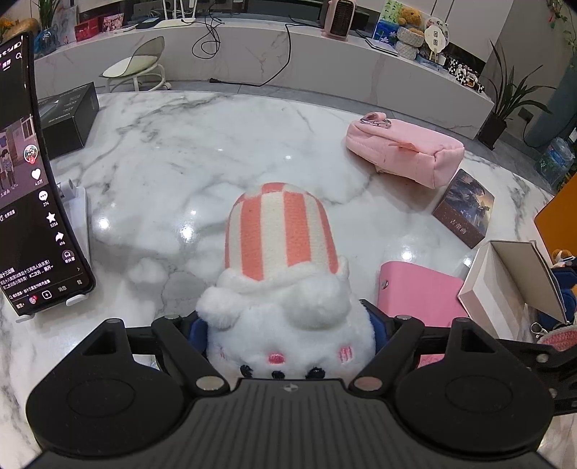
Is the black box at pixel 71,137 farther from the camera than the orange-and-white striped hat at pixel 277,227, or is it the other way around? black box
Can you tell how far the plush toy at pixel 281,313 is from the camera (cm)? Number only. 9
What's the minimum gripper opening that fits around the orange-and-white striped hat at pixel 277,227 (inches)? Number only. 2
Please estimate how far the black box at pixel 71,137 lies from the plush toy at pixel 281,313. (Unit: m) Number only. 0.29
